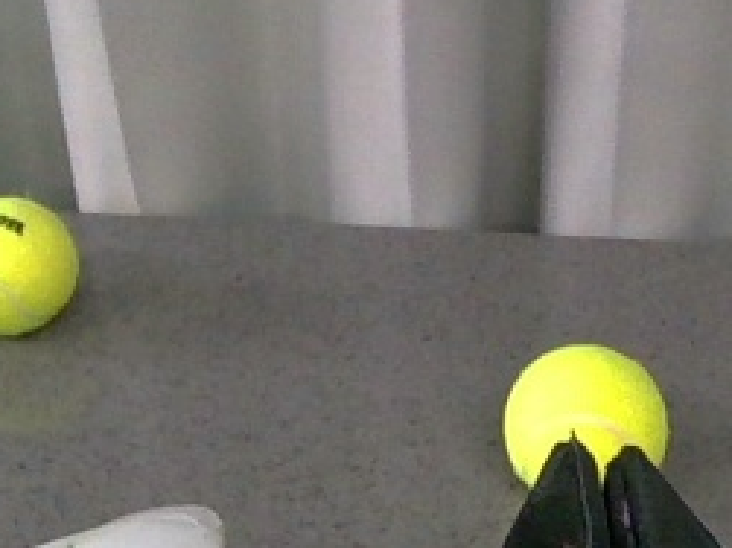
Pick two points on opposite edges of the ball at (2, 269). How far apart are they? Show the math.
Actual size ≈ 6.7 cm
Opposite edges: (2, 199), (2, 336)
Apparent size = 336 − 199 = 137 px
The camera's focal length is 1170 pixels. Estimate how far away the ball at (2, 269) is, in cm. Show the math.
Distance = focal length × actual size / apparent size = 1170 × 6.7 / 137 = 57.2 cm
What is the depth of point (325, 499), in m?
0.493
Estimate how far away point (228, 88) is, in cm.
68.4
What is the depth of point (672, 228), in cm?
70.0
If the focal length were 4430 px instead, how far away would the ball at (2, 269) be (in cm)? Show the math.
Distance = focal length × actual size / apparent size = 4430 × 6.7 / 137 = 216.6 cm
